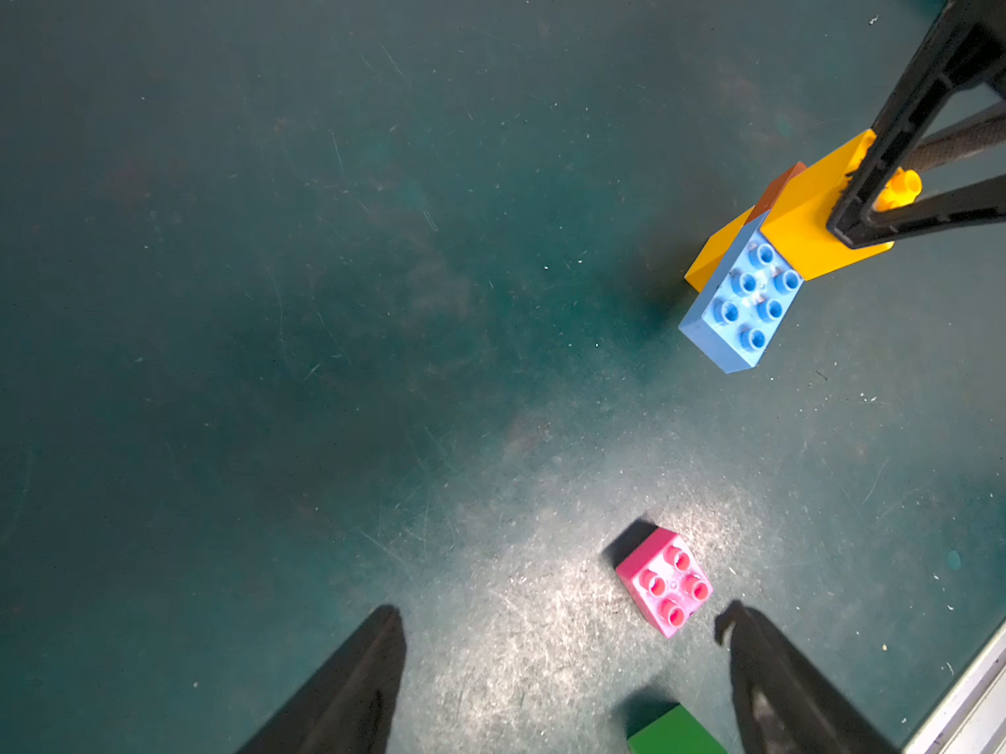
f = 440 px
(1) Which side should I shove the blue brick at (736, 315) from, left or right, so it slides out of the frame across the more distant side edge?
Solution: right
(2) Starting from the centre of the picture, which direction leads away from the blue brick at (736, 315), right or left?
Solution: left
